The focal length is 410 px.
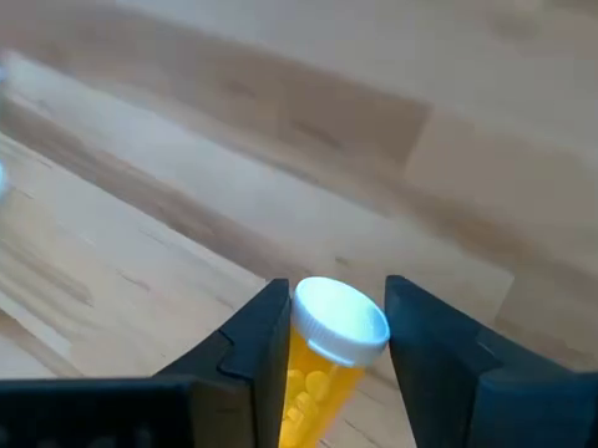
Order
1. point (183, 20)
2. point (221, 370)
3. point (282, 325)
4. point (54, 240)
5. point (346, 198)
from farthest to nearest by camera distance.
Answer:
point (54, 240) > point (183, 20) > point (346, 198) > point (282, 325) > point (221, 370)

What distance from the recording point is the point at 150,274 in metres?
0.188

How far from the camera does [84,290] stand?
201mm

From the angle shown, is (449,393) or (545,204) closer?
(449,393)

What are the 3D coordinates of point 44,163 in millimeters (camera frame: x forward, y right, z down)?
(215, -136, -32)

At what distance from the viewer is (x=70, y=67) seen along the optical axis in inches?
8.30

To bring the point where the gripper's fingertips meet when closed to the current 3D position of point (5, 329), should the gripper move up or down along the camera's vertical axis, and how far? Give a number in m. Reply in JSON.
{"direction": "down", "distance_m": 0.039}

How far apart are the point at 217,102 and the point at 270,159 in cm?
3.8

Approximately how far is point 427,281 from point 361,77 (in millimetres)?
81

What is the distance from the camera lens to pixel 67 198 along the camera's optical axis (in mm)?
208

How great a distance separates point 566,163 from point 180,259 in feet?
0.505

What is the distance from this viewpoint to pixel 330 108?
0.159 m

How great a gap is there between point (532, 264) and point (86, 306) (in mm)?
197

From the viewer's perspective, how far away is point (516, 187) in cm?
13.5

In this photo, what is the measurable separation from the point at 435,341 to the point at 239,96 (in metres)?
0.137

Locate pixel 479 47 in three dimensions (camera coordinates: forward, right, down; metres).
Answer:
(0.141, 0.063, -0.062)

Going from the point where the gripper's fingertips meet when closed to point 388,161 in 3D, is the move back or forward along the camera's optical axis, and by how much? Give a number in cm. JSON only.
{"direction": "forward", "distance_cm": 4.2}

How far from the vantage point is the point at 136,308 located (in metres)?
0.190

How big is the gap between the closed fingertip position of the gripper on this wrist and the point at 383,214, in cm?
5.1

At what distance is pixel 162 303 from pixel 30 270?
0.288 ft

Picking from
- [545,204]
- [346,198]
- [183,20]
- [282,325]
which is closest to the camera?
[282,325]

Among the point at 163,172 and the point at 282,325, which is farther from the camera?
the point at 163,172

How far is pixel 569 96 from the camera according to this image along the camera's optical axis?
0.428 ft

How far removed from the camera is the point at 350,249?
15.5cm

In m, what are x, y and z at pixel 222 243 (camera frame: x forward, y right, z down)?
(0.175, -0.033, 0.008)

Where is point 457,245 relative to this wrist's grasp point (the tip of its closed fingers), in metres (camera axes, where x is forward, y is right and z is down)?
(0.032, 0.044, -0.011)
